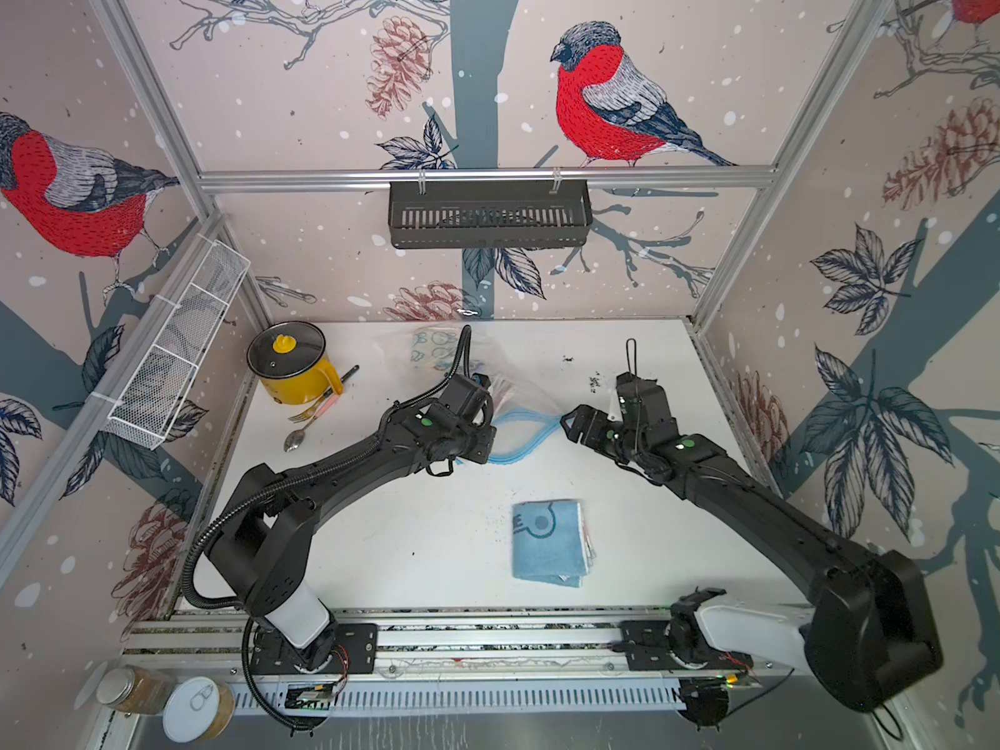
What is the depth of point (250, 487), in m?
0.462
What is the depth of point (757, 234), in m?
1.027
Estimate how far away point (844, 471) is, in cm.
78.2
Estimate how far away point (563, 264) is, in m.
1.149
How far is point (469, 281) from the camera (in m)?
1.186
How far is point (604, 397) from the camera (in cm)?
109.4
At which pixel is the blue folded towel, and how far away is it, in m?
(553, 543), 0.841 m
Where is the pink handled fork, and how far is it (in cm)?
(299, 429), 101.3 cm
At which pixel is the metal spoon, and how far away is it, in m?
(294, 439), 1.009 m
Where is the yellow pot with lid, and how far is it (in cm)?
(292, 364), 98.3 cm
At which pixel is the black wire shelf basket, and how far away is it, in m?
(425, 214), 0.956 m
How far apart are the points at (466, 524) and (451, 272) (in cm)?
61.4
